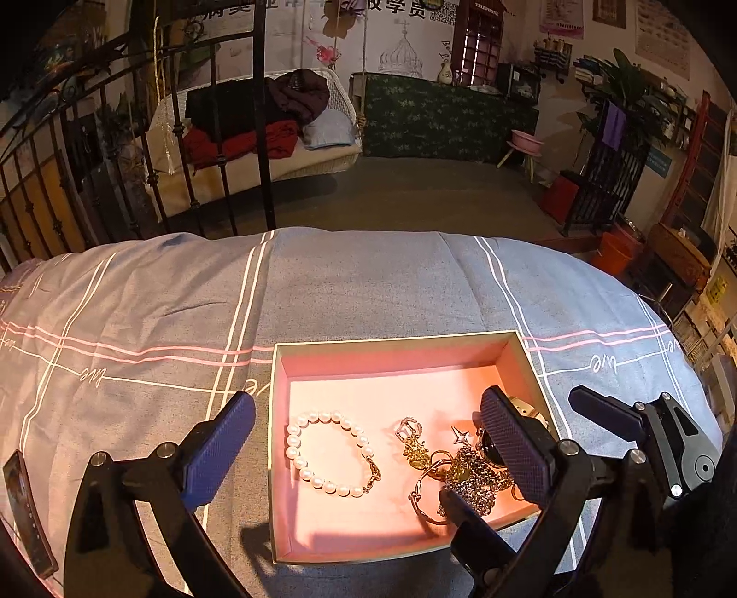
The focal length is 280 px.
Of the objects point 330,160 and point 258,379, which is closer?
point 258,379

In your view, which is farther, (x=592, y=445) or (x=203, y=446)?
(x=592, y=445)

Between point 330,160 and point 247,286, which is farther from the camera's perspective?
point 330,160

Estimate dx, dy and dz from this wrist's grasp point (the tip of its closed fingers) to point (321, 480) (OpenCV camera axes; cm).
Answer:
(-3.3, 8.5, 4.0)

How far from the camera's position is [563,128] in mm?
1860

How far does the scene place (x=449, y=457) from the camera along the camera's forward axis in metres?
0.19

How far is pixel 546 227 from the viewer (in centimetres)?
154.3

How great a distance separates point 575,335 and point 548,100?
3188 mm

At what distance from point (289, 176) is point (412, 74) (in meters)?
1.88

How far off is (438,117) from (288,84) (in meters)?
1.34

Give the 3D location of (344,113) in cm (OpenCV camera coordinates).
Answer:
(-12.6, -106.1, 125.4)

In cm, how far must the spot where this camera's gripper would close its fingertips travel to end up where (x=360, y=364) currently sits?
9.2

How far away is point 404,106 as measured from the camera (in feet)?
5.93

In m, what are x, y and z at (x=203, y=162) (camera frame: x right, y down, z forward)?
(-0.731, -0.657, 0.977)

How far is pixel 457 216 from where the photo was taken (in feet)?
4.93

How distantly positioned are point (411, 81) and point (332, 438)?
7.930 feet

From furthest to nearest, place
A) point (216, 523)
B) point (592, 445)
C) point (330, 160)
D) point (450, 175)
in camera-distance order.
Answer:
point (450, 175)
point (330, 160)
point (592, 445)
point (216, 523)

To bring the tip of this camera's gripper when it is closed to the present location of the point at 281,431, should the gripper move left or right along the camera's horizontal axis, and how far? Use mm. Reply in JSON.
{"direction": "left", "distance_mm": 61}

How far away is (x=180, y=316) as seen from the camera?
10.79 inches

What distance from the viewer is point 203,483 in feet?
0.21

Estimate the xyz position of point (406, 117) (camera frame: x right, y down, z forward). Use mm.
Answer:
(309, -1553, 1882)

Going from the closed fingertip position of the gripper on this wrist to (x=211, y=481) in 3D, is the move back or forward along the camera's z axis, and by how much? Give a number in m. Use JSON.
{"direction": "back", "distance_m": 0.063}

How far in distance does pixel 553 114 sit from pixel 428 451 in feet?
10.81

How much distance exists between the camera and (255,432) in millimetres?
198

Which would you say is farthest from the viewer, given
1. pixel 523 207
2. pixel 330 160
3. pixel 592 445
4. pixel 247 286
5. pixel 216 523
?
pixel 523 207

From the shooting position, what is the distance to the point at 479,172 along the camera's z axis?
6.926 ft

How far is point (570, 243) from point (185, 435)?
201.7 centimetres
